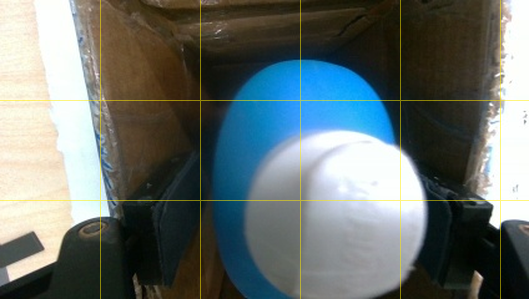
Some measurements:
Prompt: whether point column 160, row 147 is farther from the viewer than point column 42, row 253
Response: no

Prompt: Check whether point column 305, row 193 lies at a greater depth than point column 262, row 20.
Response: no

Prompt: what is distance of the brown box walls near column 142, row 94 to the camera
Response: Maybe 7.7 cm.

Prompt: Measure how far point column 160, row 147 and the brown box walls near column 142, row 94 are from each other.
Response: Roughly 1.8 cm.

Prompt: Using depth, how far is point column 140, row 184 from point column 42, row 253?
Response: ~27.7 cm

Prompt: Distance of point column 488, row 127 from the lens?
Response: Close to 7.2 cm.

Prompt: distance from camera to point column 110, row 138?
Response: I'd estimate 7.1 cm.

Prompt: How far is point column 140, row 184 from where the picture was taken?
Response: It's roughly 7.4 cm from the lens.

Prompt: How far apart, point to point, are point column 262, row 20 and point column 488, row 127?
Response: I'd say 9.4 cm.

